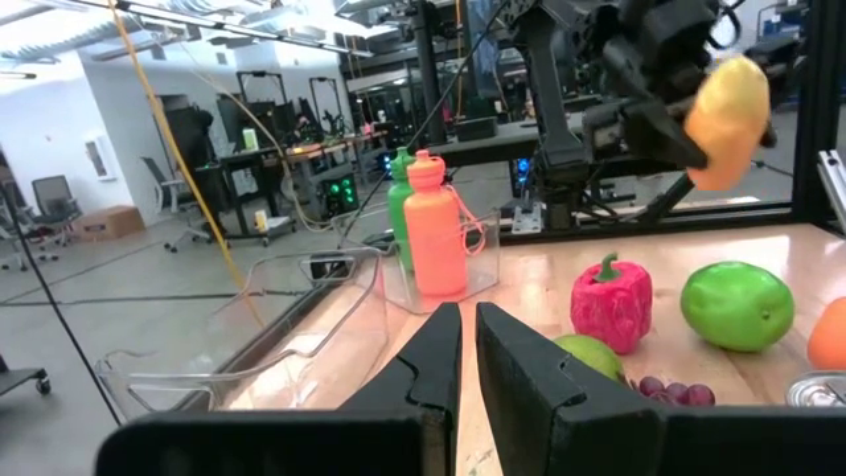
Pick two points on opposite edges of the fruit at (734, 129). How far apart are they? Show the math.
Actual size ≈ 5.7 cm
Edges: (692, 108), (760, 142)
Size in the image = √((760 - 692)² + (142 - 108)²) = 76 px
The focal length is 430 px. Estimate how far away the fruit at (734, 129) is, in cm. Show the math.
Distance from the camera = focal length × actual size / size in the image = 430 × 5.7 / 76 = 32.2 cm
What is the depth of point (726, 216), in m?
0.67
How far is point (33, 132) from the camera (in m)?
5.17
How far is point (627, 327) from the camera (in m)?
0.39
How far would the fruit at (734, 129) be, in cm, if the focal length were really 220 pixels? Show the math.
Distance from the camera = focal length × actual size / size in the image = 220 × 5.7 / 76 = 16.5 cm
